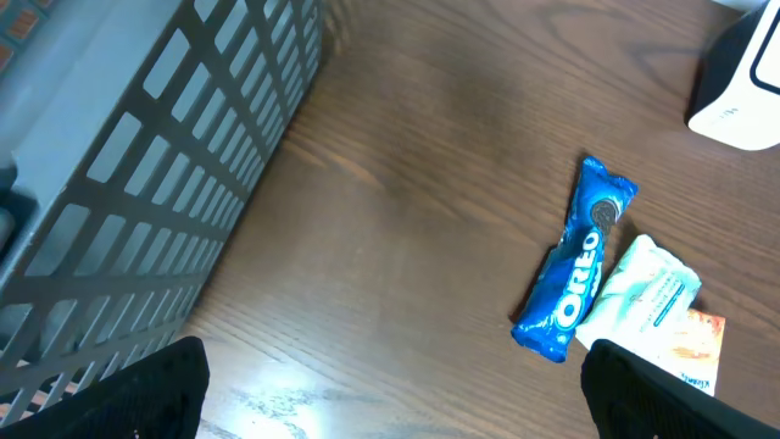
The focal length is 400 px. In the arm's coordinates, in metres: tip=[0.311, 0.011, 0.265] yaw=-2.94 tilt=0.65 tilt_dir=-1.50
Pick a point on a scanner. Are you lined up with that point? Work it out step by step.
Scanner: pixel (737, 87)
Where the gripper would land if it went straight down: (360, 313)
Gap right in the image ≈ 0.343 m
Gap up in the image ≈ 0.207 m
Image right, in the arm's axes = (cos(yaw), sin(yaw)) = (cos(-2.94), sin(-2.94)) = (-0.980, -0.200)
Image up, in the arm's axes = (-sin(yaw), cos(yaw)) = (0.200, -0.980)
Move = gap right × image right + gap up × image up = 0.343 × (-0.980, -0.200) + 0.207 × (0.200, -0.980) = (-0.295, -0.271) m
New position = tip + move = (0.311, 0.011) + (-0.295, -0.271) = (0.016, -0.260) m
Distance to move = √((-0.295)² + (-0.271)²) = 0.401 m
Lined up (within 0.02 m)? 0.401 ≥ 0.02, so no
